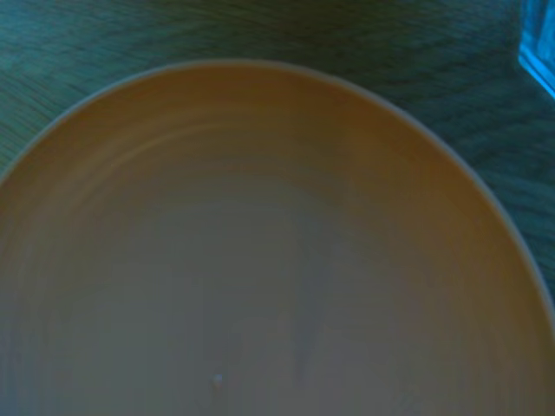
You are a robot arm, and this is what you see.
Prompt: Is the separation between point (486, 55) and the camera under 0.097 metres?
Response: No.

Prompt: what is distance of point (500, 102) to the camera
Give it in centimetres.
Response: 15.2 centimetres.

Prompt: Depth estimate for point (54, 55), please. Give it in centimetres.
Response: 20.1 centimetres.

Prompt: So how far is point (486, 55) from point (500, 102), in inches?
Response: 0.6 inches.

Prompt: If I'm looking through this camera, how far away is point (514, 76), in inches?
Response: 5.9 inches.

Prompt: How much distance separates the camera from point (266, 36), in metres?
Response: 0.174 metres.

